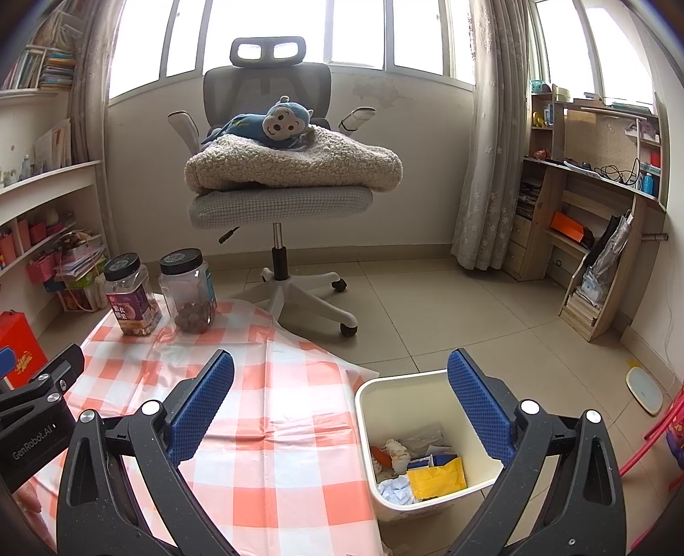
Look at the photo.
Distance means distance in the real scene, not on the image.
Distance from the point at (x=484, y=192) to the point at (x=333, y=182)? A rough figure will do. Reply in plain English.
Answer: Around 931mm.
How much farther from the viewer is the point at (x=333, y=182) than the point at (x=268, y=475)? A rough figure will do. Reply in plain English.
Answer: Around 351mm deeper.
Please compute the straight-line distance between the point at (x=547, y=402) and the point at (x=268, y=475). A rough figure will do. Reply in plain English.
Answer: Roughly 833mm in a straight line.
I want the one farther from the camera, the point at (x=561, y=336) or the point at (x=484, y=192). Reply in plain English.
Answer: It would be the point at (x=484, y=192).
